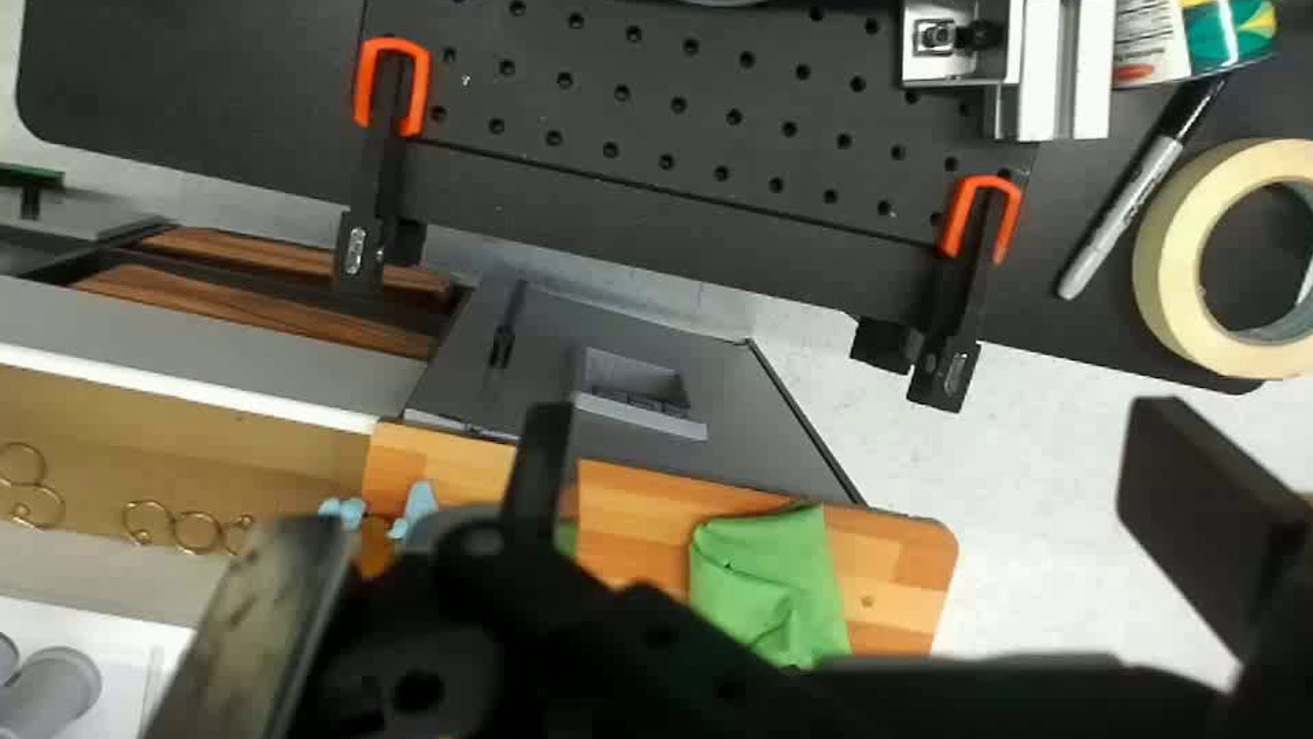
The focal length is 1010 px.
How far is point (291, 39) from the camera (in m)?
0.504
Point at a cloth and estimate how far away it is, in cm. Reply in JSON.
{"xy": [766, 597], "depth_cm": 65.8}
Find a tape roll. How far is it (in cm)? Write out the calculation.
Position in the image: (1284, 347)
Endpoints: (1262, 140), (1262, 379)
Span in the image = 379 - 140 = 239 px
True span ≈ 13.6 cm
Depth = focal length * true span / span in the image = 1010 * 13.6 / 239 = 57.5 cm
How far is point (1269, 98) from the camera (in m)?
0.539
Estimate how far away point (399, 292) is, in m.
1.061
